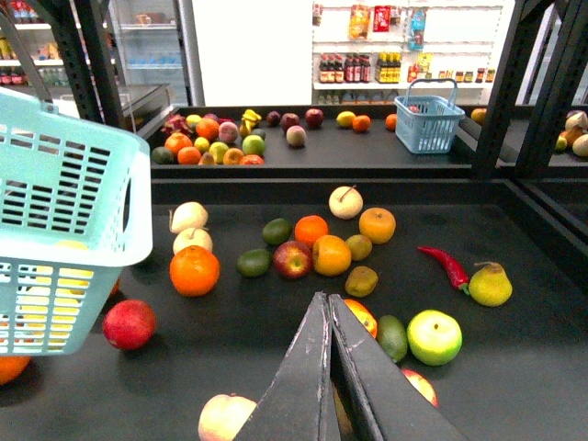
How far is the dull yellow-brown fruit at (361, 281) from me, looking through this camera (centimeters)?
roughly 70.7cm
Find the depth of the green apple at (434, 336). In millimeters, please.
roughly 567mm
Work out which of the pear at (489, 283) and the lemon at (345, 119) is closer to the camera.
the pear
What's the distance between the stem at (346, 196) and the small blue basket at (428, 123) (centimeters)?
roughly 60.5cm
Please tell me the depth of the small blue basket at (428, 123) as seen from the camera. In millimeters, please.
roughly 1338mm
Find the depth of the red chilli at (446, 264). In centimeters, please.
roughly 78.0cm
